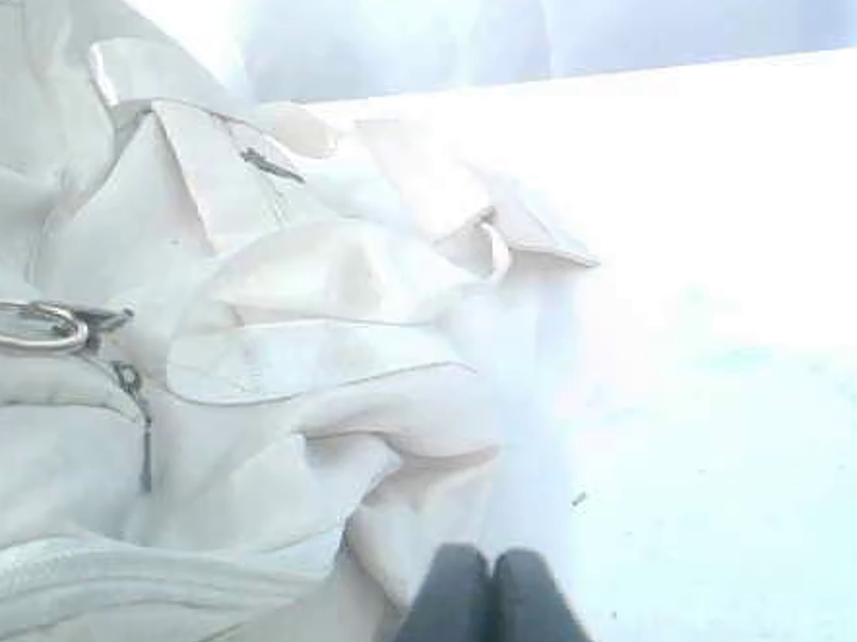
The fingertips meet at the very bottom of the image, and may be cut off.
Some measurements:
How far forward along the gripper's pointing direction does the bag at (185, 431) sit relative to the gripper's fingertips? Approximately 16.5 cm.
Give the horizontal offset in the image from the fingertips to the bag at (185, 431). Around 9.0 cm left.
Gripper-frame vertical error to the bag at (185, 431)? It's 4.8 cm down.
